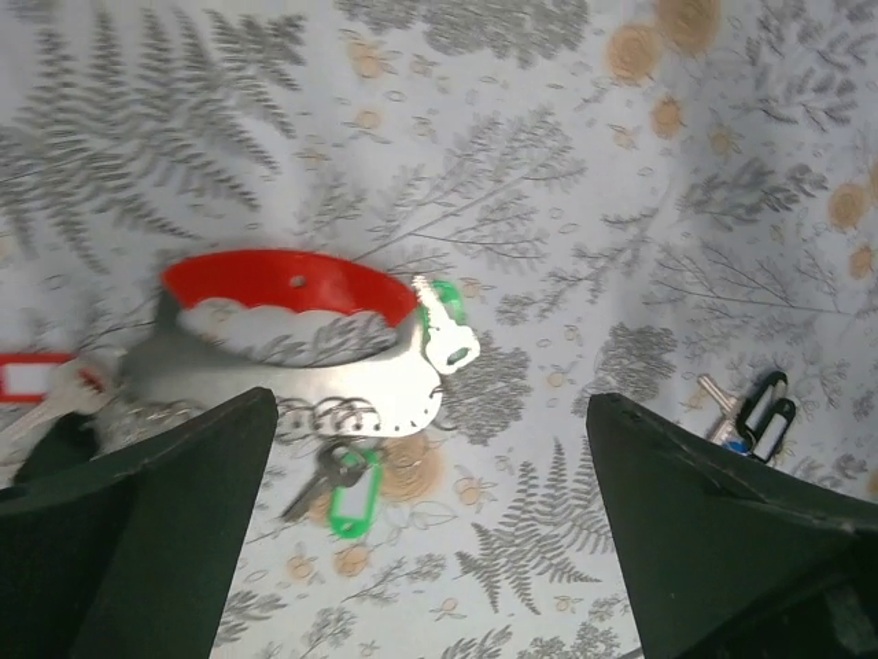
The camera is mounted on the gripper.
(1) If you guide a person sharing the camera's view toward the red curved clip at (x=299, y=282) by clock directions, with 12 straight ahead, is it closer to 3 o'clock or 9 o'clock?
Solution: 9 o'clock
(2) If a horizontal line sweeps down the photo from its top edge, which would it touch first, the red curved clip or the green tag at (x=351, y=511)?
Solution: the red curved clip
(3) Nudging the red curved clip sideways with fingers on its right side in the camera's view: toward the gripper or away from the gripper?
Solution: away from the gripper
(4) If the next step is grabbing the green tag at (x=351, y=511), which way, left or right in the camera image, should the gripper head?
Solution: left
